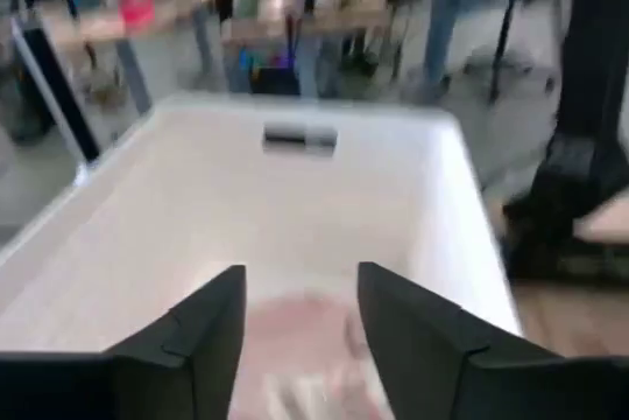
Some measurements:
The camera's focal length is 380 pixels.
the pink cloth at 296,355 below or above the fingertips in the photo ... Below.
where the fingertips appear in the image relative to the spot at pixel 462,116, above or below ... Below.
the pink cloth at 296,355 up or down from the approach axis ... Down.
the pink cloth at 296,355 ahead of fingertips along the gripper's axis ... 21.7 centimetres.
